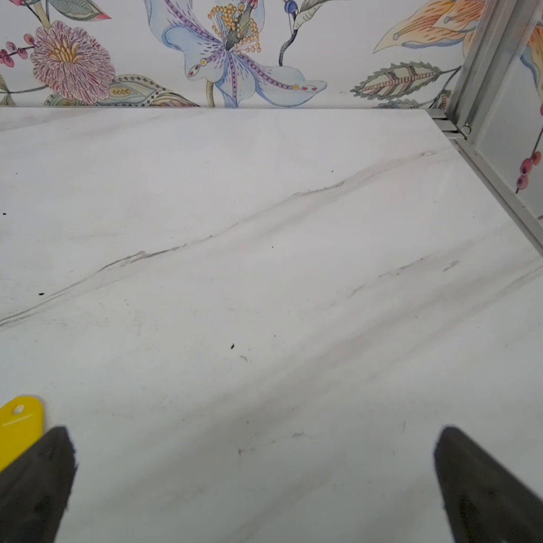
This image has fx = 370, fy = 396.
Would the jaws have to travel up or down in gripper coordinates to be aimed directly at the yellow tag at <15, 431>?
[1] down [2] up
[1]
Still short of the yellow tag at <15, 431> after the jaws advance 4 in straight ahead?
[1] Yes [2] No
[2]
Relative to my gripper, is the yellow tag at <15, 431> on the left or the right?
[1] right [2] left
[2]
